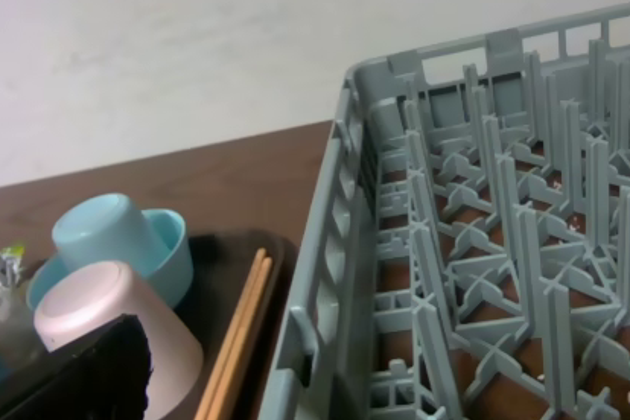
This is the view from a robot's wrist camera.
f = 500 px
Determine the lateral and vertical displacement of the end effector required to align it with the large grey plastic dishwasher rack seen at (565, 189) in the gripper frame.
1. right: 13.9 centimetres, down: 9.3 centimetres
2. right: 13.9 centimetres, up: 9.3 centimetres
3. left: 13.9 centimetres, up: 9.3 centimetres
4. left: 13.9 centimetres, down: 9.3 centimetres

1.

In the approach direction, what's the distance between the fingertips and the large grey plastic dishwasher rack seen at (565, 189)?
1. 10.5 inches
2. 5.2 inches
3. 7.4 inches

1.

